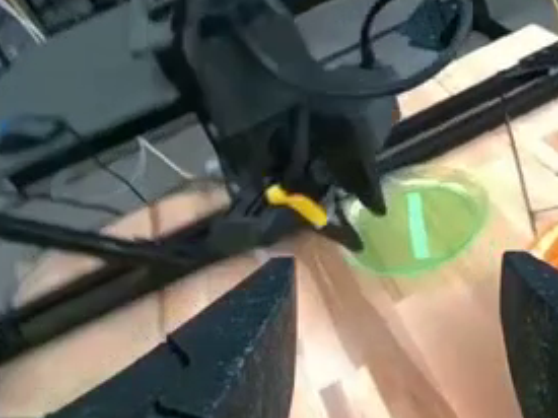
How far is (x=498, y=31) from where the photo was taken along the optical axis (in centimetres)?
283.0

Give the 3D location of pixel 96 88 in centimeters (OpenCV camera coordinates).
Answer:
(-31.2, -21.0, 116.5)

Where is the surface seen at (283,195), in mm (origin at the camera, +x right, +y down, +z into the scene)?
(4, -9, 452)

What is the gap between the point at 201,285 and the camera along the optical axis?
2.398 feet

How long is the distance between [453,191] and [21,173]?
26.93 inches

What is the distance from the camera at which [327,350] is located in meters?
0.586

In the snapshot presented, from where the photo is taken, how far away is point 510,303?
0.097 metres

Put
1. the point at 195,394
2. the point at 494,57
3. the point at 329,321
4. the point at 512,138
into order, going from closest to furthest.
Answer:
1. the point at 195,394
2. the point at 329,321
3. the point at 512,138
4. the point at 494,57

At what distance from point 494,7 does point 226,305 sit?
335.1cm

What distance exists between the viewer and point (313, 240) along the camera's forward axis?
2.337 feet

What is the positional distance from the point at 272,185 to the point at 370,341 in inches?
7.69

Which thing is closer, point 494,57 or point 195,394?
point 195,394

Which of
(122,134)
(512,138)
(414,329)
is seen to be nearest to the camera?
(414,329)

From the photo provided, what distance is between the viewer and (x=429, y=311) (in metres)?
0.570

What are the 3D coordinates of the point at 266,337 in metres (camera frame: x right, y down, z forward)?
(-0.001, 0.015, 0.079)

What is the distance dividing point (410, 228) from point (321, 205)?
0.713ft

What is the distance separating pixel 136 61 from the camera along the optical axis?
1.194 metres

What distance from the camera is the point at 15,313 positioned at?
2.631 ft

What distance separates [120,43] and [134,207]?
1.730 feet

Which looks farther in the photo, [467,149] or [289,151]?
[467,149]

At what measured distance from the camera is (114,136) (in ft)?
3.430

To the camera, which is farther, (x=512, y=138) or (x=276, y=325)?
(x=512, y=138)

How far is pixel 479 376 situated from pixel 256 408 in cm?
46.5
